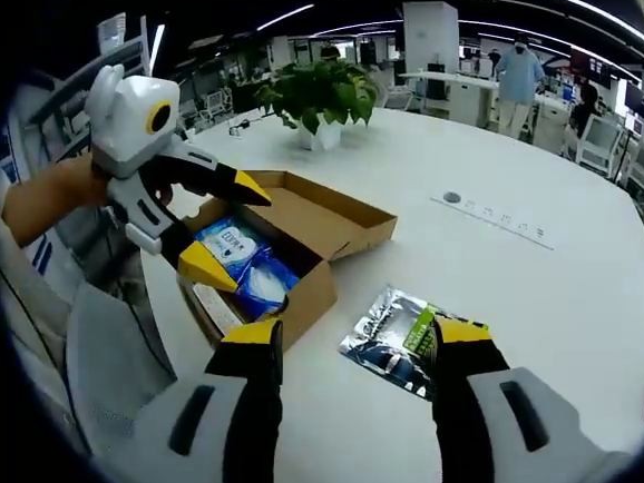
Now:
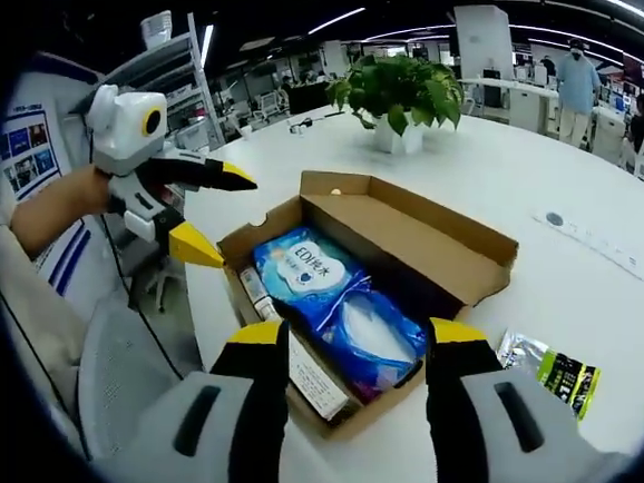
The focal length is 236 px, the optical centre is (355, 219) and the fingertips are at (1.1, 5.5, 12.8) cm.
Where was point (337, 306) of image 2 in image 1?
[246, 270]
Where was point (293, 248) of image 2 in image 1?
[221, 233]
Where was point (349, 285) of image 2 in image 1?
[255, 255]
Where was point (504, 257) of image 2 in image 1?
[371, 225]
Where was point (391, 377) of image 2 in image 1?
[275, 314]
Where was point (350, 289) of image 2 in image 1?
[255, 257]
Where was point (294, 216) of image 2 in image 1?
[222, 208]
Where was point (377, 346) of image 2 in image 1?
[269, 294]
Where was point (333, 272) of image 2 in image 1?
[247, 247]
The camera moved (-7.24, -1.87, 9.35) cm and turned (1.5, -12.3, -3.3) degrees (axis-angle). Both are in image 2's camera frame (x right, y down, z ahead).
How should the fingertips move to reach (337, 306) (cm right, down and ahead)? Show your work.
In image 1: (246, 270)
Lens distortion: small
Without the rotation = (246, 270) rotated by (-1.5, 12.3, 3.3) degrees = (300, 268)
Shift in y = 268 - 306 = -38 px
Pixels from centre = 268 - 219 = 49 px
Depth = (focal length × move down - pixels from centre × move ahead) / shift = (236 × (-1.87) - 49 × 9.35) / (-38) = (-441.32 - 458.15) / (-38) = -899.47 / (-38) = 23.7 cm
Right of the camera ≈ -2.0 cm
Down from the camera ≈ 9.2 cm
Offset = (right, down, depth) - fingertips = (-2.0, 9.2, 23.7) - (1.1, 5.5, 12.8) = (-3.1, 3.7, 10.9) cm
Between the fingers? no
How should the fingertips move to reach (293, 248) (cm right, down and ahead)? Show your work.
In image 1: (221, 233)
Lens distortion: significant, but it mostly cancels in the depth
Without the rotation = (221, 233) rotated by (-1.5, 12.3, 3.3) degrees = (281, 232)
Shift in y = 232 - 248 = -16 px
Pixels from centre = 232 - 219 = 13 px
Depth = (focal length × move down - pixels from centre × move ahead) / shift = (236 × (-1.87) - 13 × 9.35) / (-16) = (-441.32 - 121.55) / (-16) = -562.87 / (-16) = 35.2 cm
Right of the camera ≈ -9.6 cm
Down from the camera ≈ 4.5 cm
Offset = (right, down, depth) - fingertips = (-9.6, 4.5, 35.2) - (1.1, 5.5, 12.8) = (-10.7, -1.0, 22.4) cm
Between the fingers? no
